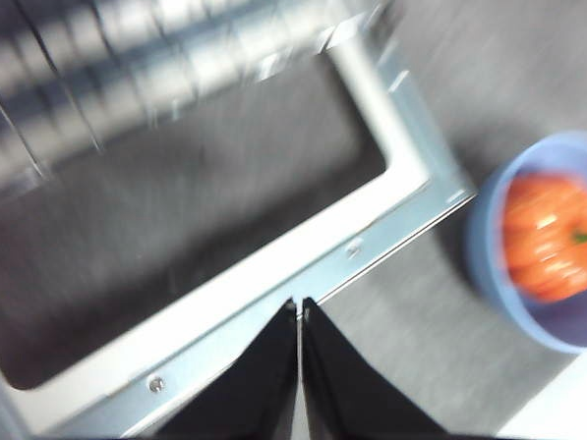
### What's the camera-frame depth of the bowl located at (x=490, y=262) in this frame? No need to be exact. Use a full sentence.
The bowl located at (x=490, y=262) sits 27 centimetres from the camera.

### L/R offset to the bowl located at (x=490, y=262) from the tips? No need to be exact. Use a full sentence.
Compared with the fingertips, the bowl located at (x=490, y=262) sits off to the side by 11 centimetres right.

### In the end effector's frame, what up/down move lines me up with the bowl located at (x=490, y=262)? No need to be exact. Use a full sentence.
The up/down offset of the bowl located at (x=490, y=262) from the tool axis, in the tool frame, is 6 centimetres down.

